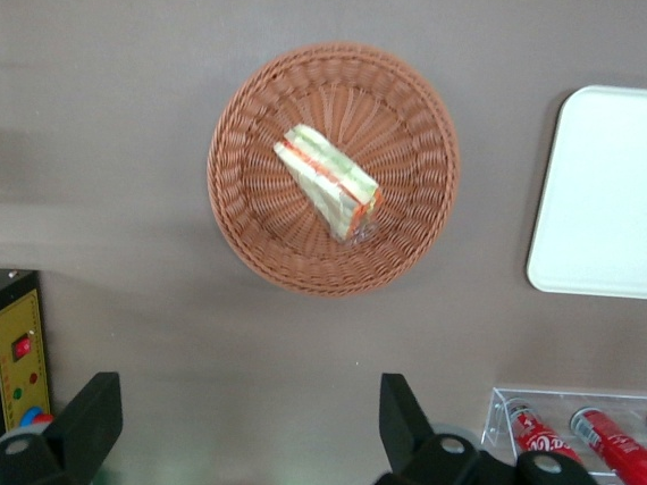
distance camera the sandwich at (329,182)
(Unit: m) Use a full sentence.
Looking through the camera, the sandwich at (329,182) is about 0.466 m away.
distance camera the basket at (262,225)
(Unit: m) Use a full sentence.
Looking through the camera, the basket at (262,225) is about 0.567 m away.
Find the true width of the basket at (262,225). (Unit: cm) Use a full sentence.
Measured across, the basket at (262,225) comes to 29.2 cm.
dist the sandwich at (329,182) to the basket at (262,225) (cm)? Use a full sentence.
The Euclidean distance from the sandwich at (329,182) to the basket at (262,225) measures 13.4 cm.
